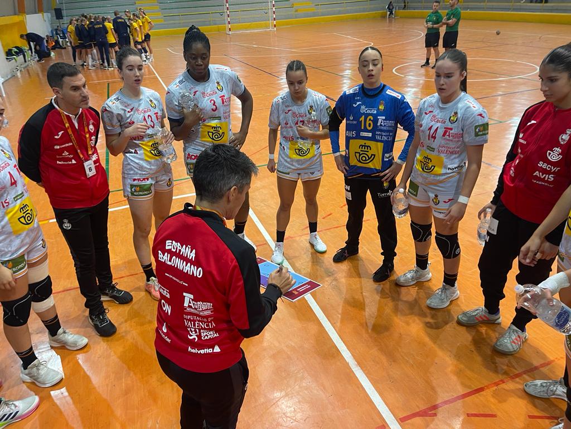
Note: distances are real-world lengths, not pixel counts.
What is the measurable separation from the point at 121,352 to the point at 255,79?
11066mm

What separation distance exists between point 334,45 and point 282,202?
55.5ft

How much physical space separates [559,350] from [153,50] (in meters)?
22.3

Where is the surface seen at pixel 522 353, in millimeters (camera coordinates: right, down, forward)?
(1801, 1058, 3086)

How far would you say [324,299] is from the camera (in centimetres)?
380

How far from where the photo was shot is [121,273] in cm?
435

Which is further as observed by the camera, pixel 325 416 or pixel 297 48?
pixel 297 48

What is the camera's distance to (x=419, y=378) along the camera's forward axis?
292 centimetres

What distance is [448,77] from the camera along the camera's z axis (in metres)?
2.90

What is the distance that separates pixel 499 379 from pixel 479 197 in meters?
2.99

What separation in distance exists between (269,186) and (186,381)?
14.6 ft

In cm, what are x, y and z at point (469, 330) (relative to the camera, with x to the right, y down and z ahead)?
(152, 96, 336)

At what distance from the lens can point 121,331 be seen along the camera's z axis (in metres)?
3.54

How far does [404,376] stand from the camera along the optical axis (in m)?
2.94

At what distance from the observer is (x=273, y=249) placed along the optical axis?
4.63 metres

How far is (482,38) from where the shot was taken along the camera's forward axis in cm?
1858

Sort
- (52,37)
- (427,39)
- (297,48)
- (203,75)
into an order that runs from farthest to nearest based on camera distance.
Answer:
(52,37), (297,48), (427,39), (203,75)

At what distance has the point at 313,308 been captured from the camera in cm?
370

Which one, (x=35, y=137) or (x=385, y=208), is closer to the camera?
(x=35, y=137)

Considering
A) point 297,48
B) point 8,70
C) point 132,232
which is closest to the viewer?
point 132,232

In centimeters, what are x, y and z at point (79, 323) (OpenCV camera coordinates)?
(-186, 98, 366)

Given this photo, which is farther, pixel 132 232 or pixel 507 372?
pixel 132 232

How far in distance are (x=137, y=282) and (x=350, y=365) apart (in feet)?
7.77
